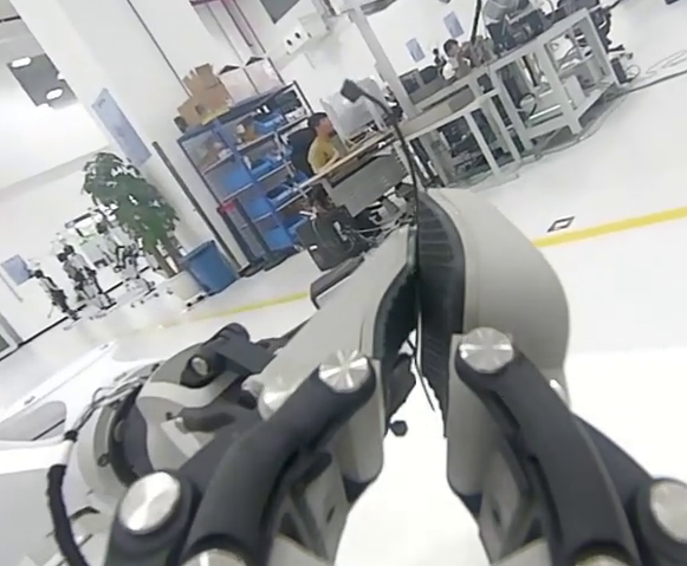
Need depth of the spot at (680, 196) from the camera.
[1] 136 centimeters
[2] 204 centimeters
[2] 204 centimeters
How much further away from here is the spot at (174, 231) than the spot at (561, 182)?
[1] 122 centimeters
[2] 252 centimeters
[2] 252 centimeters
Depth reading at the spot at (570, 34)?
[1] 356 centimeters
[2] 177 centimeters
[1] 356 centimeters
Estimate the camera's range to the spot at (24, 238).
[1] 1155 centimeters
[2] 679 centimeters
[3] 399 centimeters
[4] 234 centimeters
[2] 679 centimeters
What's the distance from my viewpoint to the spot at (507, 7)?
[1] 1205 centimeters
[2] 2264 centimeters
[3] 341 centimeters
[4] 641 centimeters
[3] 341 centimeters
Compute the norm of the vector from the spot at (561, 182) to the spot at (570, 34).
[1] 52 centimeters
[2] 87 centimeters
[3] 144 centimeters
[3] 144 centimeters
